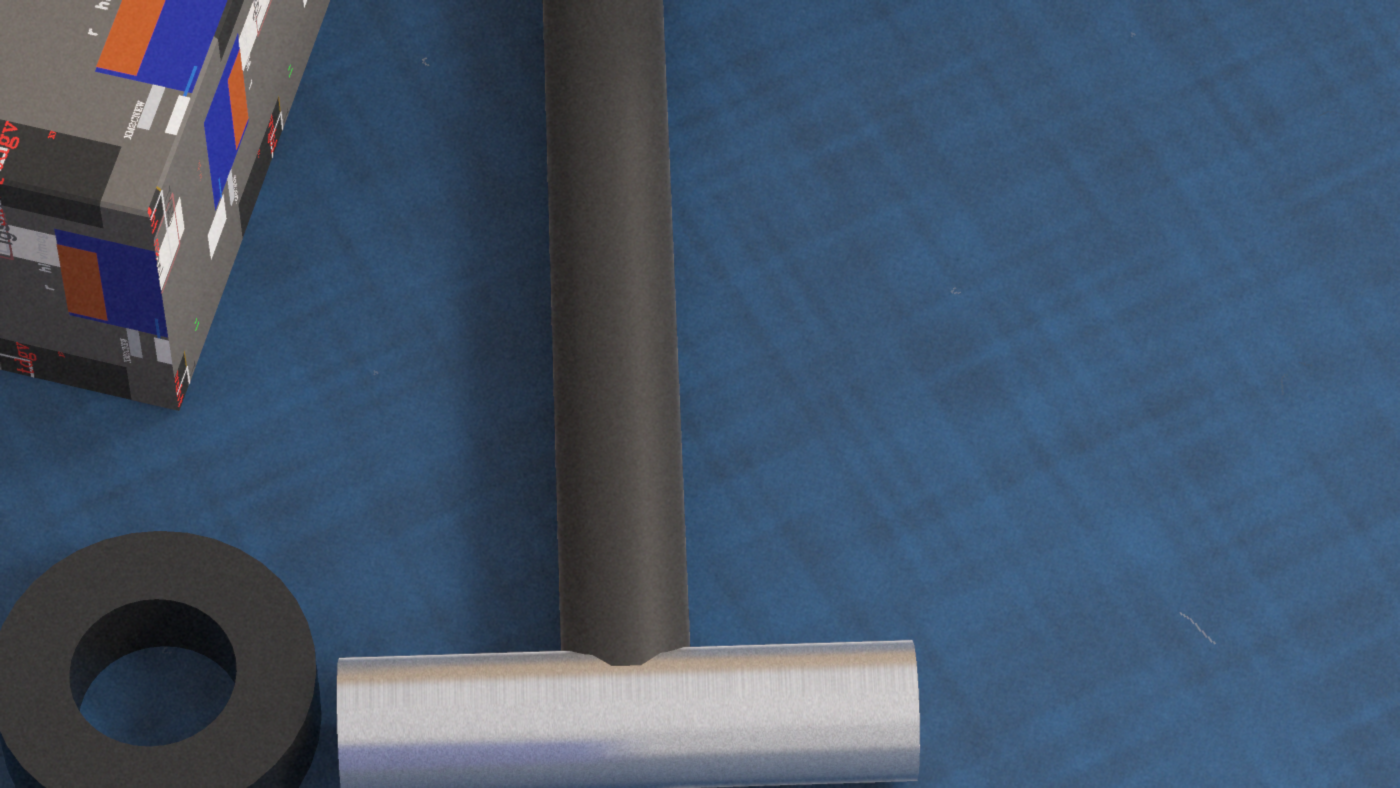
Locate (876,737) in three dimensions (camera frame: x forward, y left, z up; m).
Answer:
(1.019, -0.033, -0.065)

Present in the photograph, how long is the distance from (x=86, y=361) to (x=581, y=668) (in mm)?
127

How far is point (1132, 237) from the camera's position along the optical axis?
3.623 ft

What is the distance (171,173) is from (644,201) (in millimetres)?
104

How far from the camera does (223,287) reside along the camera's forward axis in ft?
3.591

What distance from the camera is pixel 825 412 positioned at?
108.2 cm

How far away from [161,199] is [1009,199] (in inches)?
7.33

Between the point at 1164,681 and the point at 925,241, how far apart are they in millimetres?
111

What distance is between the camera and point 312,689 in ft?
3.370

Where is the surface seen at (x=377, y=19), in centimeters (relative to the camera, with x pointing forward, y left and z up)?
(113.2, 6.8, 7.9)

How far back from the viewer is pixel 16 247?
3.420 feet

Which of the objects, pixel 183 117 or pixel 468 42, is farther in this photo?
pixel 468 42

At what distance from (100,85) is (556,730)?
0.152 m

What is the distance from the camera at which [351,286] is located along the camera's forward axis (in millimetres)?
1097

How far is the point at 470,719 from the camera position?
101.7 cm

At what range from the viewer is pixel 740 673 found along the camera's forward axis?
3.350 ft

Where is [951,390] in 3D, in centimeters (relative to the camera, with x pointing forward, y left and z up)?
(108.5, -5.1, 0.1)

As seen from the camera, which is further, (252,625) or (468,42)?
(468,42)

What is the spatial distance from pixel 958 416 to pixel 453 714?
0.131 meters

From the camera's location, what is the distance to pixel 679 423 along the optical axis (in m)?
1.063
